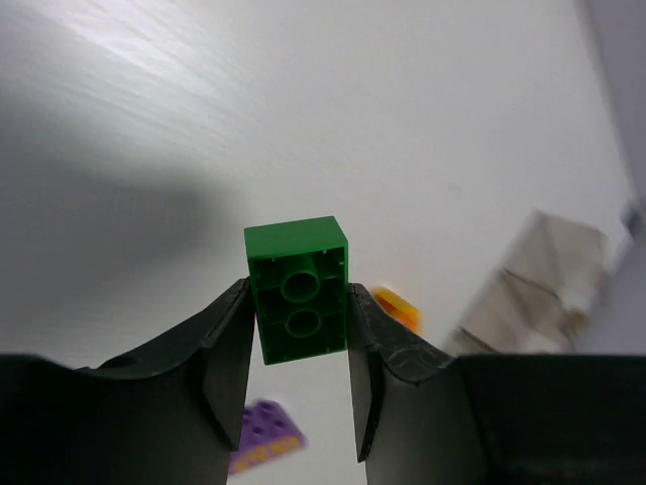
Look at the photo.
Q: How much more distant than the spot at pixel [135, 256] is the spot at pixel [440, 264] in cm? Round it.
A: Approximately 16 centimeters.
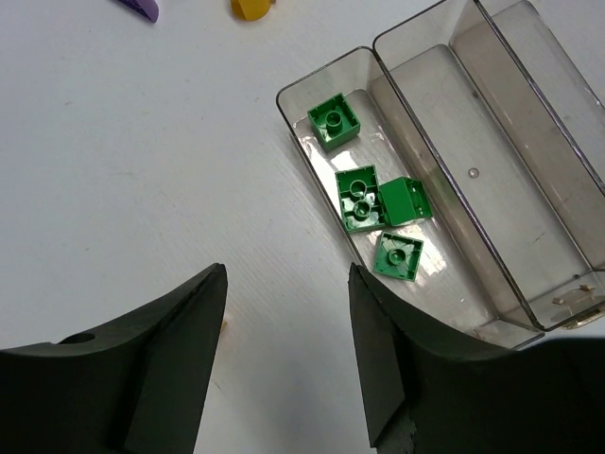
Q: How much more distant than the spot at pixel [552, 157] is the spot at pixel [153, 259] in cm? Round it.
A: Approximately 6 centimeters.
